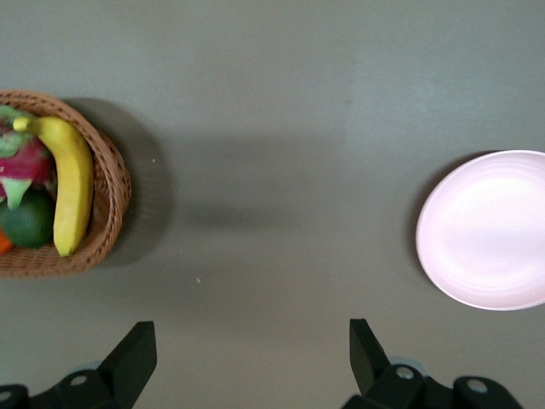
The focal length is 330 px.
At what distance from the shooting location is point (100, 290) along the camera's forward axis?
1.709 feet

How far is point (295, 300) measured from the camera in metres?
0.469

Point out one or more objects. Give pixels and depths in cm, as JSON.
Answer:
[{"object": "banana", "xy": [71, 183], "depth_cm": 42.9}, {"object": "pink plate", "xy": [490, 231], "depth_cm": 39.7}]

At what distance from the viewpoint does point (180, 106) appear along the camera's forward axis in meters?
0.433

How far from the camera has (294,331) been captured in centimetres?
48.1

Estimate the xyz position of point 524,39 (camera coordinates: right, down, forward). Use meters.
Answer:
(0.271, -0.181, 0.356)

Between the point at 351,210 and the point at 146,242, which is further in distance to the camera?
the point at 146,242

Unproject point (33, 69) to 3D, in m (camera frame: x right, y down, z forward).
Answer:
(-0.335, -0.190, 0.454)

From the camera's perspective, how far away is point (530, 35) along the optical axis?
1.161 feet

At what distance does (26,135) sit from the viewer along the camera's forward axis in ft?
1.248

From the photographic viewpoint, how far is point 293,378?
49.8 centimetres

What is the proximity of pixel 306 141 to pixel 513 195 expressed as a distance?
9.97 inches

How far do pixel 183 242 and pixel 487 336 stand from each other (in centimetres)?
43.6

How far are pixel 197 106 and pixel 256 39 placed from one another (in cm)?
11.2

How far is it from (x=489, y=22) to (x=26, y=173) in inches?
22.04

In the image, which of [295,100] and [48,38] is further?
[48,38]

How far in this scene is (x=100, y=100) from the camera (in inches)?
17.70
